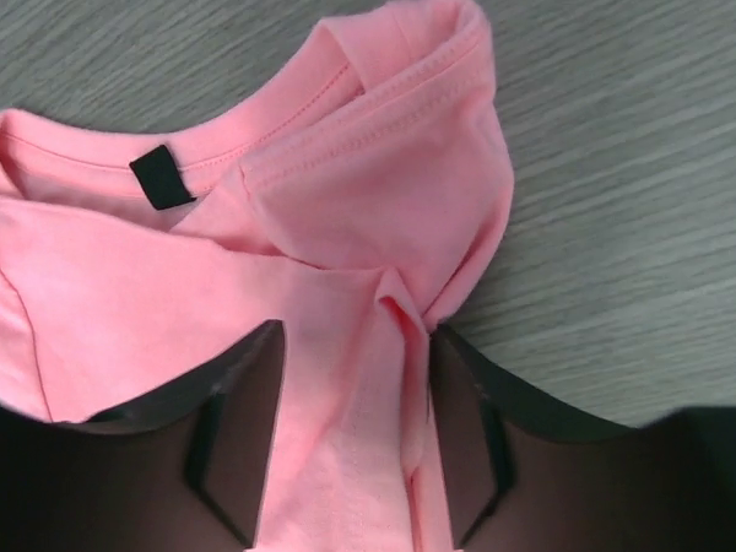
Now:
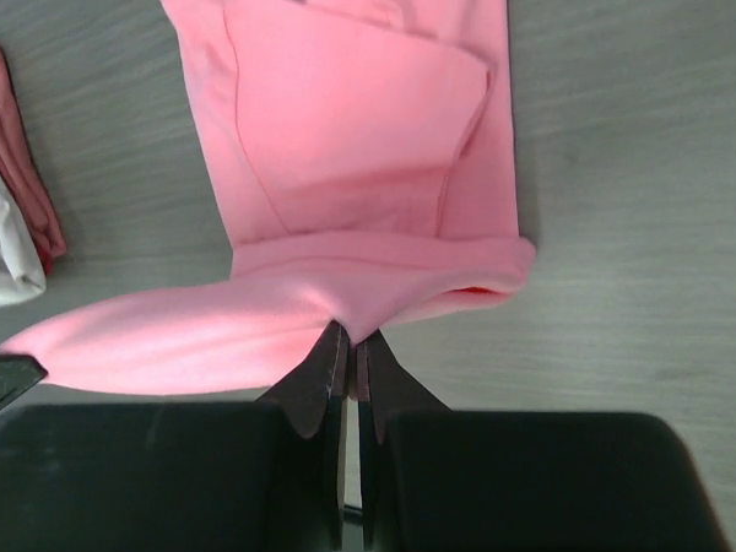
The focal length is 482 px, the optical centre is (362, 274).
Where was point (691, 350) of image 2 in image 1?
out of view
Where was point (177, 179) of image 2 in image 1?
out of view
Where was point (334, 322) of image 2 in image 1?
moved
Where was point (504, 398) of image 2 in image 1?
out of view
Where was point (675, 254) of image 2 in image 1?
out of view
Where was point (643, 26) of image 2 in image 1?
out of view
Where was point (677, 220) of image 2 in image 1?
out of view
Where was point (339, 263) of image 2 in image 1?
out of view
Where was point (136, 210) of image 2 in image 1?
out of view
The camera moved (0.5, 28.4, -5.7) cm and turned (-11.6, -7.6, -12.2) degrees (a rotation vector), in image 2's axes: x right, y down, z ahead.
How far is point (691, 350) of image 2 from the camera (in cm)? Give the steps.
Same point in image 1: out of view, so can't triangulate
Depth ≈ 25.0 cm
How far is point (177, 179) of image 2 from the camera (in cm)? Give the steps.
Same point in image 1: out of view, so can't triangulate
Depth ≈ 39.0 cm
